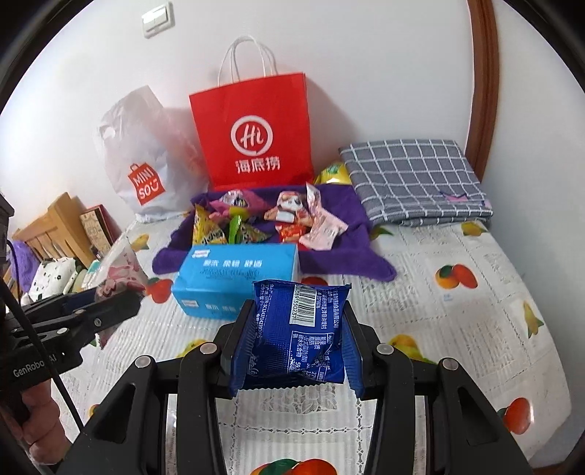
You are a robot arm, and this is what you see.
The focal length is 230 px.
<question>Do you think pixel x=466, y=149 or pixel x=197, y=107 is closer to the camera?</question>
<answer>It looks like pixel x=197, y=107 is nearer.</answer>
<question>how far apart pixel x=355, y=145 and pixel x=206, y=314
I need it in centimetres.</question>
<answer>I get 46.3 centimeters.</answer>
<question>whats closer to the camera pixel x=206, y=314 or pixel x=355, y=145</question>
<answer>Pixel x=206, y=314 is closer.</answer>
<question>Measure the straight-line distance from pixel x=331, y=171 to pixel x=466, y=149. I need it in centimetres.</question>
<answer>~42.6 centimeters</answer>
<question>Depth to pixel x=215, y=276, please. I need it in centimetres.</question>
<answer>About 25.4 centimeters.</answer>
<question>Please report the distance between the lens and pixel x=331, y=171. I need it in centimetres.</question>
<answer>Maybe 47.1 centimeters.</answer>
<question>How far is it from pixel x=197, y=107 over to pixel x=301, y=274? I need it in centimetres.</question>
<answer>Looks like 37.5 centimeters.</answer>
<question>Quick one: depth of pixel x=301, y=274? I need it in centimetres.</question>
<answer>Looks like 32.1 centimeters.</answer>
